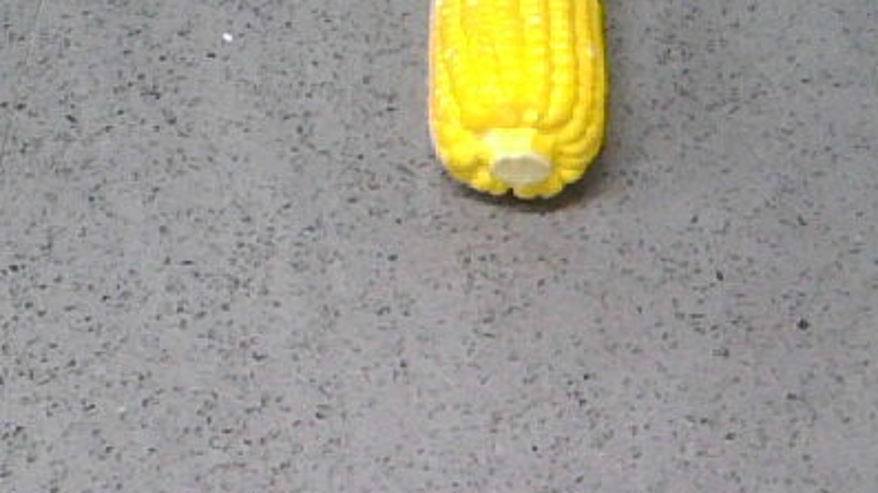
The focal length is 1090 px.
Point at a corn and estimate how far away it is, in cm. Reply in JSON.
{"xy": [518, 21], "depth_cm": 30.4}
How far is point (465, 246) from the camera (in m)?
0.321
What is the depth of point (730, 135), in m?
0.343
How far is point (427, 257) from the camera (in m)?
0.319
